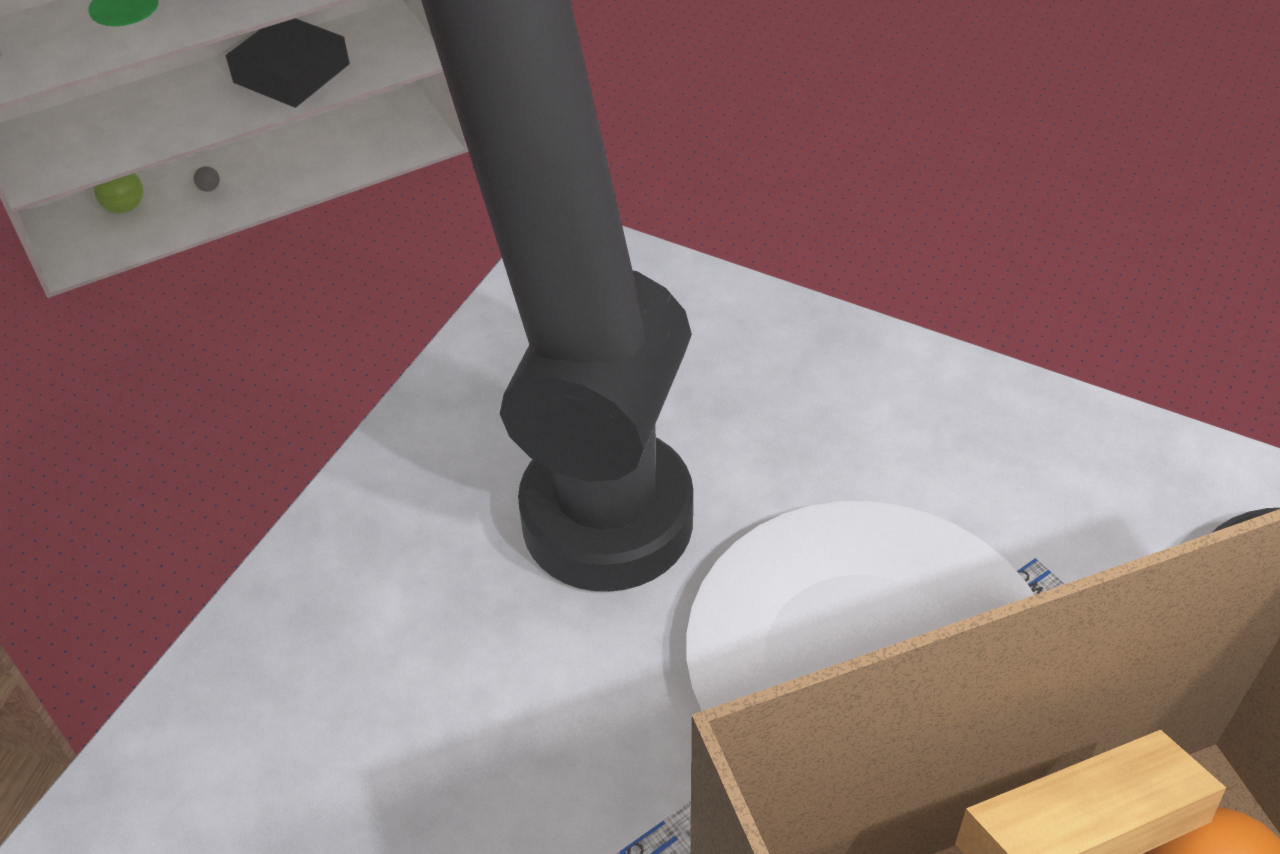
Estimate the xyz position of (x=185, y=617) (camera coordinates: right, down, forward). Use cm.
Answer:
(-60.0, 25.2, 188.3)

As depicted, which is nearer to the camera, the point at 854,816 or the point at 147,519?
the point at 854,816

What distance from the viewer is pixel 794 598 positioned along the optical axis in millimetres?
811

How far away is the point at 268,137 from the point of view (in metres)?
2.528

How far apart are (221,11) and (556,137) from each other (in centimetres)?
174.0

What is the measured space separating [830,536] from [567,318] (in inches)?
9.27

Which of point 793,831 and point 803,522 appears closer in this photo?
point 793,831

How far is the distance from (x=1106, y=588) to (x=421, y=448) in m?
0.466

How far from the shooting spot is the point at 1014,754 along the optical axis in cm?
65.4

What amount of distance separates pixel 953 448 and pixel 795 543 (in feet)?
0.434

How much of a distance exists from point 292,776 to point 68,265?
1797 mm

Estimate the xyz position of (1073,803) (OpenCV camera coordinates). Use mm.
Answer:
(177, 154, 584)

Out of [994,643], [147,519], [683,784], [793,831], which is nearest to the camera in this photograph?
[994,643]

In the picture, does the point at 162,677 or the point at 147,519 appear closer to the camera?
the point at 162,677

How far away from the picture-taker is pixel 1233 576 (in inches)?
23.50

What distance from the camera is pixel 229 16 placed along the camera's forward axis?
2.156m

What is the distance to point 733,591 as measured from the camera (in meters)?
0.803

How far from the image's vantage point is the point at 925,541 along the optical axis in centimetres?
82.3

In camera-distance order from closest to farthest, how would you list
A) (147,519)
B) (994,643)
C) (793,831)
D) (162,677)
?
(994,643) < (793,831) < (162,677) < (147,519)

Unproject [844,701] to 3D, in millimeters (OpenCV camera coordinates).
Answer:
(79, 106, 549)

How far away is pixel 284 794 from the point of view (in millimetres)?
744

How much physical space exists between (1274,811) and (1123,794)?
0.174 meters

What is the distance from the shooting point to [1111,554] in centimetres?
83.1
